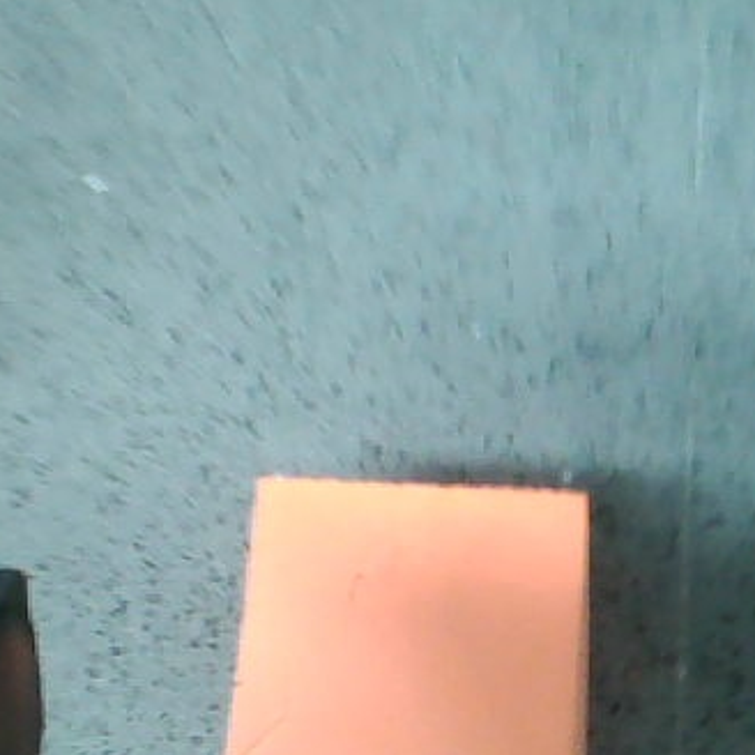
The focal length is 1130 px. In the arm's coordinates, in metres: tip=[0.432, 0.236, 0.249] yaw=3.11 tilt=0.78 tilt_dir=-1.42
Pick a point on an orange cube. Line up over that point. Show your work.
Orange cube: pixel (408, 728)
Spot straight below the gripper: (524, 709)
Error right in the picture ≈ -0.019 m
Error up in the picture ≈ -0.003 m
Picture right, in the arm's axes = (cos(yaw), sin(yaw)) = (cos(3.11), sin(3.11)) = (-1.000, 0.032)
Picture up, in the arm's axes = (-sin(yaw), cos(yaw)) = (-0.032, -1.000)
Move = error right × picture right + error up × picture up = -0.019 × (-1.000, 0.032) + (-0.003) × (-0.032, -1.000) = (0.019, 0.002) m
Goal = tip + move = (0.432, 0.236) + (0.019, 0.002) = (0.451, 0.238) m
Distance to move = √(0.019² + 0.002²) = 0.019 m
Lined up already (within 0.02 m)? 0.019 < 0.02, so yes
